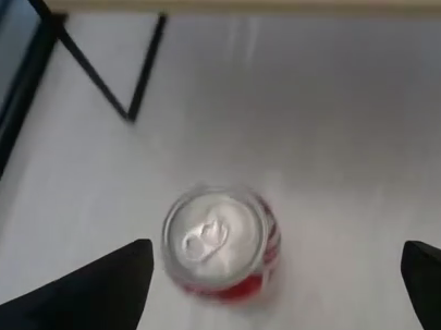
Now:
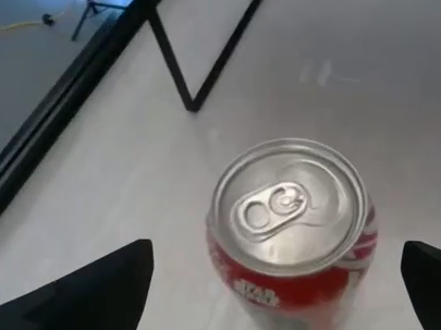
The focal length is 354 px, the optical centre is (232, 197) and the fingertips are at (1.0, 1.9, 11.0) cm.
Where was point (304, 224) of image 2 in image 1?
[227, 248]
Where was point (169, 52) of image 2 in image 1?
[89, 68]
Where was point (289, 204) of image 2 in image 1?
[215, 236]
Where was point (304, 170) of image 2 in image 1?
[222, 209]
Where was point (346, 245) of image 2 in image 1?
[257, 258]
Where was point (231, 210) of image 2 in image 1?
[176, 243]
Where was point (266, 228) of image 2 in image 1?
[202, 255]
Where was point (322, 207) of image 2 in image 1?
[238, 235]
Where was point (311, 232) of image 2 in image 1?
[233, 253]
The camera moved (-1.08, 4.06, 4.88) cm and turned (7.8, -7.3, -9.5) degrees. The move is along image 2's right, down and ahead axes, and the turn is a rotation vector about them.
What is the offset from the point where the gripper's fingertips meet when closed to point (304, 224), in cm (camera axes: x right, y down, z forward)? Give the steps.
Match in image 1: (227, 248)
Lens distortion: small
With the camera's turn undone = (227, 248) rotated by (-7.8, 7.3, 9.5) degrees = (260, 301)
Parallax in y = 301 - 224 = 77 px
Pixels from centre = 301 - 197 = 104 px
Depth = (focal length · move down - pixels from centre · move ahead) / parallax = (354 · 4.06 - 104 · 4.88) / 77 = (1437.24 - 507.52) / 77 = 929.72 / 77 = 12.1 cm
Right of the camera = (x - centre x) · depth / focal length = (304 - 232) · 12.1 / 354 = 2.5 cm
Down from the camera = (y - centre y) · depth / focal length = (224 - 197) · 12.1 / 354 = 0.9 cm
From the fingertips = (right, down, depth) - fingertips = (2.5, 0.9, 12.1) - (1.0, 1.9, 11.0) = (1.5, -1.0, 1.1) cm
Between the fingers? maybe
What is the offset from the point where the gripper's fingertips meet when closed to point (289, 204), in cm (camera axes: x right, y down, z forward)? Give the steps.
Match in image 1: (215, 236)
Lens distortion: small
With the camera's turn undone = (215, 236) rotated by (-7.8, 7.3, 9.5) degrees = (250, 286)
Parallax in y = 286 - 204 = 82 px
Pixels from centre = 286 - 197 = 89 px
Depth = (focal length · move down - pixels from centre · move ahead) / parallax = (354 · 4.06 - 89 · 4.88) / 82 = (1437.24 - 434.32) / 82 = 1002.92 / 82 = 12.2 cm
Right of the camera = (x - centre x) · depth / focal length = (289 - 232) · 12.2 / 354 = 2.0 cm
Down from the camera = (y - centre y) · depth / focal length = (204 - 197) · 12.2 / 354 = 0.2 cm
From the fingertips = (right, down, depth) - fingertips = (2.0, 0.2, 12.2) - (1.0, 1.9, 11.0) = (1.0, -1.7, 1.2) cm
Between the fingers? no
